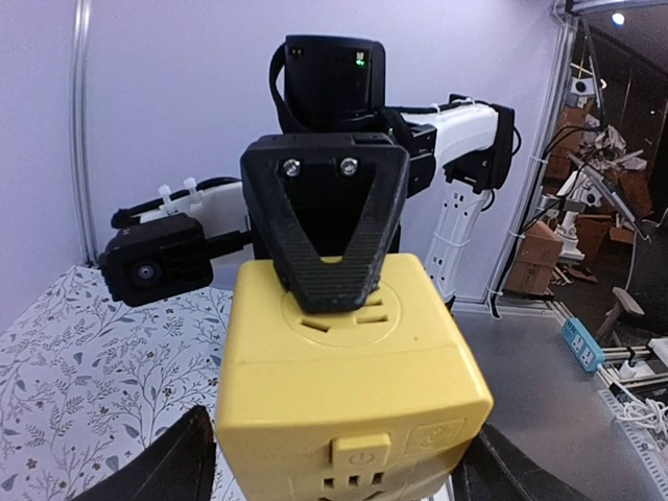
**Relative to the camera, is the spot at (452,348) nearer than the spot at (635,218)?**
yes

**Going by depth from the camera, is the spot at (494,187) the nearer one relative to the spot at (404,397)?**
no

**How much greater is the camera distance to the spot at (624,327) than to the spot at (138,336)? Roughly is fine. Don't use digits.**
sixty-two centimetres

